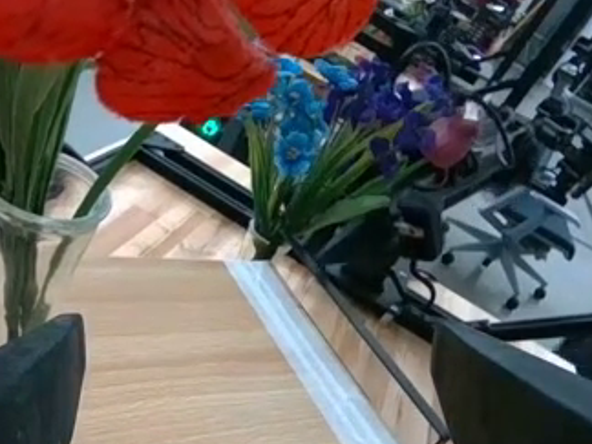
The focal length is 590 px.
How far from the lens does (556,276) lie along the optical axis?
3701 millimetres

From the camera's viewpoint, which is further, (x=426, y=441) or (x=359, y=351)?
(x=359, y=351)

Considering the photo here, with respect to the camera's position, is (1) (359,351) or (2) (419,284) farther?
(2) (419,284)

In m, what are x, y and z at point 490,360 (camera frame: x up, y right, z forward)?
(-0.021, 0.029, 0.093)

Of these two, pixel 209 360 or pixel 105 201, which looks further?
pixel 209 360

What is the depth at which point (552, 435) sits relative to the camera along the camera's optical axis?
0.080 metres

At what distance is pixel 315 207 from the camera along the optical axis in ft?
1.769

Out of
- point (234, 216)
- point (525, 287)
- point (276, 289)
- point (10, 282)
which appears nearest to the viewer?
point (10, 282)

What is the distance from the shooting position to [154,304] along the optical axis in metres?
0.386

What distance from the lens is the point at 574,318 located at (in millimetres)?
768

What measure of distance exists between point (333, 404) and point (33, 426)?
1.095 ft

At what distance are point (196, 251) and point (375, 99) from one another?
12.24 inches

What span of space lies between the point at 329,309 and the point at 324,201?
266mm

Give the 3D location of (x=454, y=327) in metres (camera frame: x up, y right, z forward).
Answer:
(-0.019, 0.027, 0.107)

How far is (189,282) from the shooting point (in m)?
0.425

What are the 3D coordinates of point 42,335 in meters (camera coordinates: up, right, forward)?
(-0.018, -0.041, 0.091)

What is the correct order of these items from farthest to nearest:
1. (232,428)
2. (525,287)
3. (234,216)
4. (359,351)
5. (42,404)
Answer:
(525,287) → (234,216) → (359,351) → (232,428) → (42,404)

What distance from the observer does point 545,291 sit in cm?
344.1

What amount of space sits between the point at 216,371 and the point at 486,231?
3.066 metres

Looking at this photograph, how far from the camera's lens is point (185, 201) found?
32.22 inches

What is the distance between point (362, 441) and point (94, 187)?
259mm

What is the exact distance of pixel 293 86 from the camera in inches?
18.39

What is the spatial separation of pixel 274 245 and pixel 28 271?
1.225 feet
